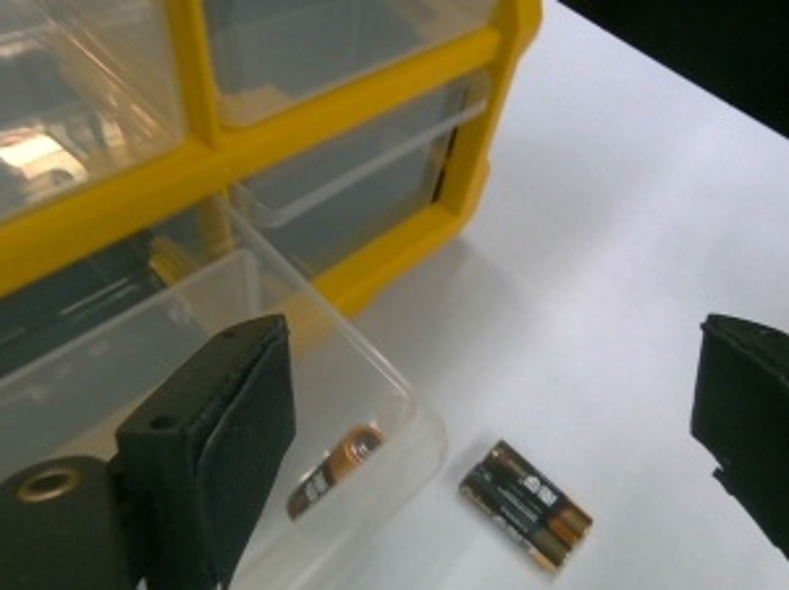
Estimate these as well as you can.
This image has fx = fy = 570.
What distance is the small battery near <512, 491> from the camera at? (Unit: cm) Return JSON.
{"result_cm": 22.7}
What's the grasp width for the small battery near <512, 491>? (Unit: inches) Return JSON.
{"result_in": 1.1}
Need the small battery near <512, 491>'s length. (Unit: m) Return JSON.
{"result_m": 0.048}
